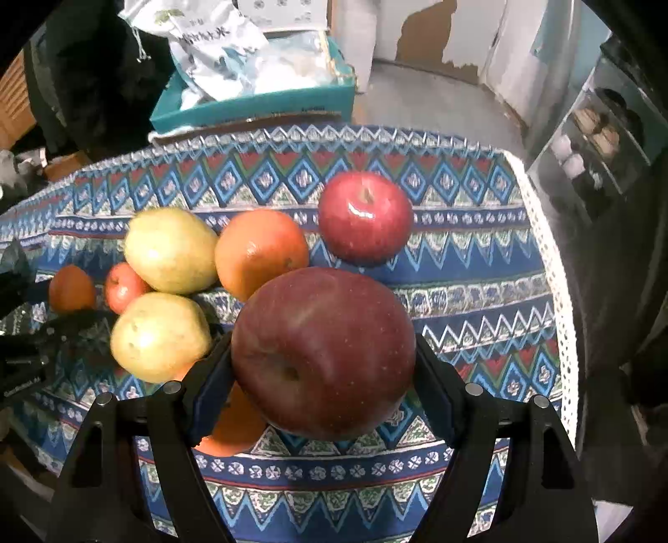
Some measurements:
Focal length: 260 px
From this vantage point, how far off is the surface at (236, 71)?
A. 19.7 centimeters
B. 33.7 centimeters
B
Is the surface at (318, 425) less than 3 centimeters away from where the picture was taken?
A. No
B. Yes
A
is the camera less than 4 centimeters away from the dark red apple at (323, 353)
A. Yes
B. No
B
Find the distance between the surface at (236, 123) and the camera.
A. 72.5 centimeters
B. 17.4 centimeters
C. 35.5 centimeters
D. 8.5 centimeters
C
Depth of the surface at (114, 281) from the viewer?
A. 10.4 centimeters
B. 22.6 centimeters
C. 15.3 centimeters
C
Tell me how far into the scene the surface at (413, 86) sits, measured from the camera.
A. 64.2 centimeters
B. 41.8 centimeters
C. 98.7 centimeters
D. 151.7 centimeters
C
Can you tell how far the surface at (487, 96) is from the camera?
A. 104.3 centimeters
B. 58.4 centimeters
A
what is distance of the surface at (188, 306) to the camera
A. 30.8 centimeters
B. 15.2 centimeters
B
